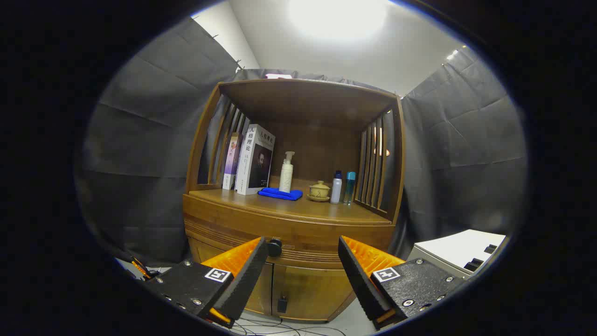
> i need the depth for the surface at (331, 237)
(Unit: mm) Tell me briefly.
Close to 295 millimetres.
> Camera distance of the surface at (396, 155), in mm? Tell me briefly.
About 326 millimetres from the camera.
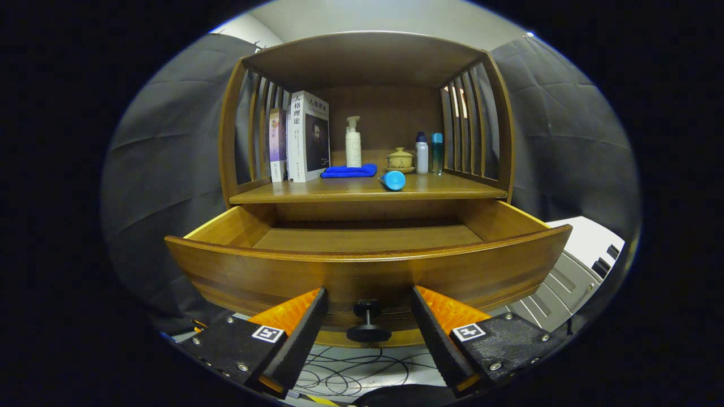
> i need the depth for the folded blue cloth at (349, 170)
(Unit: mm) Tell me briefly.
Close to 469 millimetres.
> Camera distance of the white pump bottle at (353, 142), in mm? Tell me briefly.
About 491 millimetres from the camera.
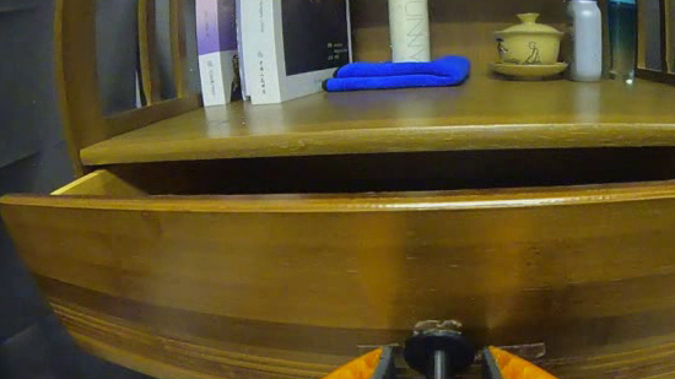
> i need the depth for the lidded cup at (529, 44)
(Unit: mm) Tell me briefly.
Close to 352 millimetres.
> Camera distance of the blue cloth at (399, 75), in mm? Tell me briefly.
About 379 millimetres from the camera.
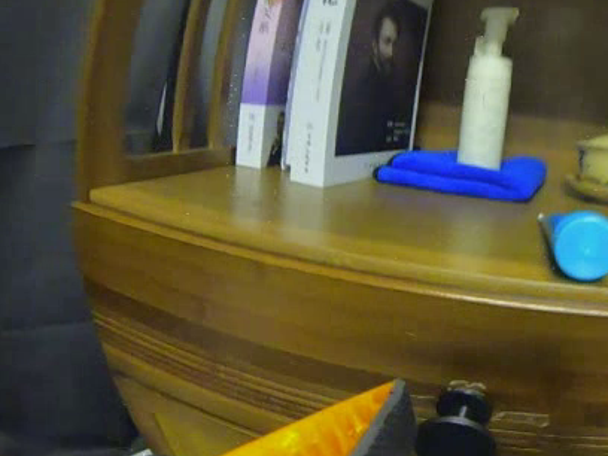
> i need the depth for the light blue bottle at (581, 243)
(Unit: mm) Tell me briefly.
Close to 192 millimetres.
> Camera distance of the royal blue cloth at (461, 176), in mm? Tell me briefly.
About 395 millimetres from the camera.
